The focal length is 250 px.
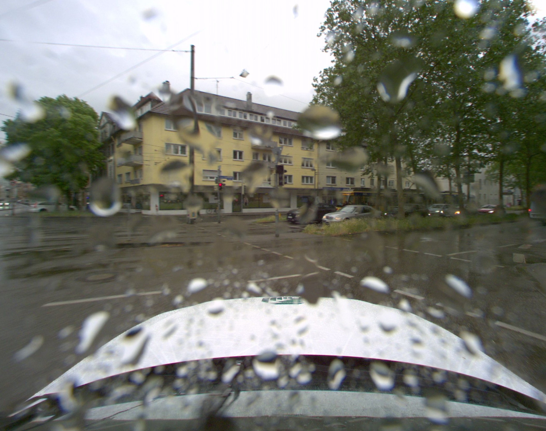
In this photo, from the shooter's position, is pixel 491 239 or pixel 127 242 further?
pixel 491 239

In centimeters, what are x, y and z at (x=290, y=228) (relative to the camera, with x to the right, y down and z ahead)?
(106, 75, 1502)

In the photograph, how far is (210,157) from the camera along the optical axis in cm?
3122

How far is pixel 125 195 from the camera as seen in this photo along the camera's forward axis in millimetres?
34496

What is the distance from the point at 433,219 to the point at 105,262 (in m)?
17.5

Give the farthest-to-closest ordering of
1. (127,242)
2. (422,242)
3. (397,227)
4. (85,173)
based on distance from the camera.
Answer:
(85,173) > (397,227) > (422,242) > (127,242)

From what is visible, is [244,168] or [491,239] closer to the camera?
[491,239]

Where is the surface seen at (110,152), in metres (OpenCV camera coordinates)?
(-25.04, -9.61, 39.21)

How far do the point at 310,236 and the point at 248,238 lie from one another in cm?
299

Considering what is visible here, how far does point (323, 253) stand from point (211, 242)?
4.37 m

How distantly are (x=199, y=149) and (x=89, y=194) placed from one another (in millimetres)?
32332

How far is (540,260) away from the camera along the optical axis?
6810mm

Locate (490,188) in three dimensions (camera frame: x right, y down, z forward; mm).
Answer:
(58228, -7194, 66013)

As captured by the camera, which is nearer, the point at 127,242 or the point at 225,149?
the point at 127,242

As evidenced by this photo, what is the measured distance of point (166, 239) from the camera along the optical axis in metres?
9.69

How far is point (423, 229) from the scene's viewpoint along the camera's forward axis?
14.4 m

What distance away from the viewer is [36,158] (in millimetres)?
31863

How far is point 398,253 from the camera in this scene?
7705mm

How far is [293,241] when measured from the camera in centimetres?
1028

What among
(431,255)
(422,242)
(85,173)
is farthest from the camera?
(85,173)

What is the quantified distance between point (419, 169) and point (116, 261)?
4018cm

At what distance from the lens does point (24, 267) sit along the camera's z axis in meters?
6.02

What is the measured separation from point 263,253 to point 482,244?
27.0 feet
